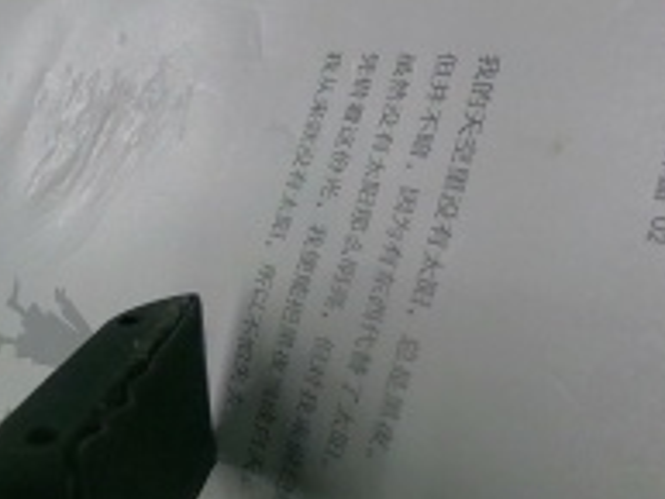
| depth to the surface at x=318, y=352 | 88 mm |
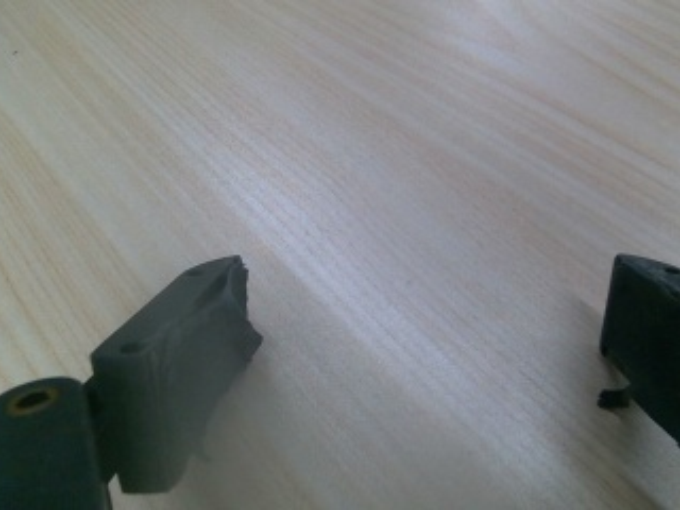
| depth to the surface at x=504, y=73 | 143 mm |
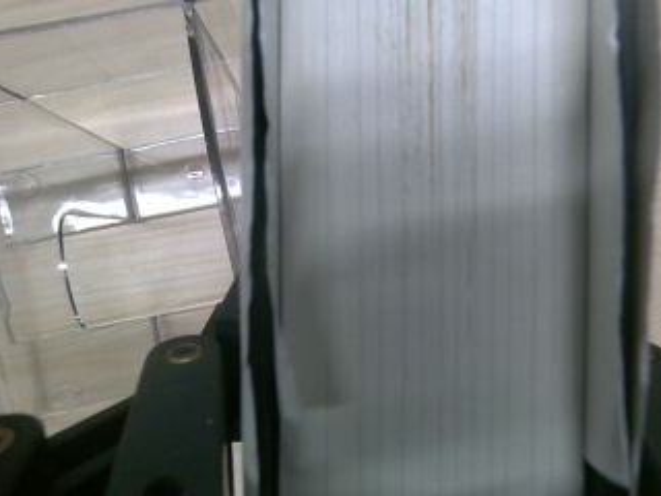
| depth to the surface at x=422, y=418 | 61 mm |
